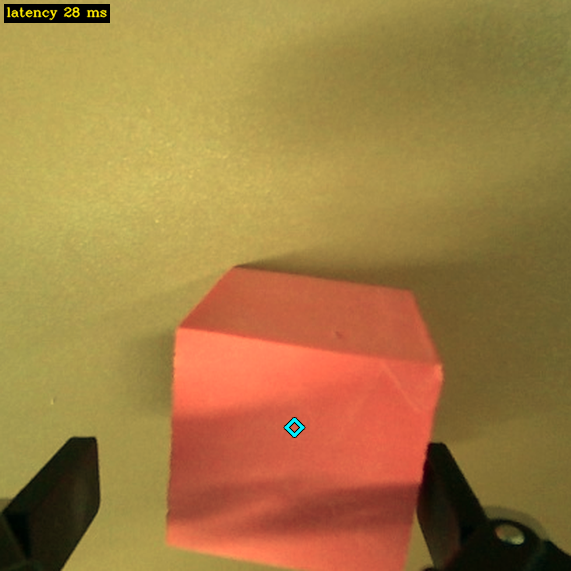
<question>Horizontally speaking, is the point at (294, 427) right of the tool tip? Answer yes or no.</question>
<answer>Yes</answer>
